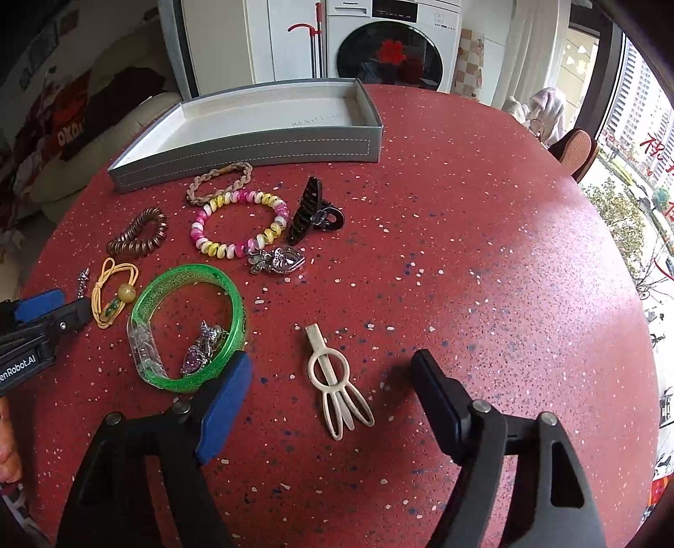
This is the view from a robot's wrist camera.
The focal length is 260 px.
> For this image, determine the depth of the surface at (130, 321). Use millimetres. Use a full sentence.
The camera is separated from the surface at (130, 321) by 115 mm.
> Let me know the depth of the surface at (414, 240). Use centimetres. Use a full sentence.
The z-distance from the camera to the surface at (414, 240) is 16.2 cm.
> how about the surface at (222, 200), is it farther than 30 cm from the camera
No.
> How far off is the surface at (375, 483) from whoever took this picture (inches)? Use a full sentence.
The surface at (375, 483) lies at roughly 3.6 in from the camera.
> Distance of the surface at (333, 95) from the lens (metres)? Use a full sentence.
Looking through the camera, the surface at (333, 95) is about 0.312 m away.
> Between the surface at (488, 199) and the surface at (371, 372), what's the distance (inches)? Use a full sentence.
From the surface at (488, 199) to the surface at (371, 372) it is 7.3 in.
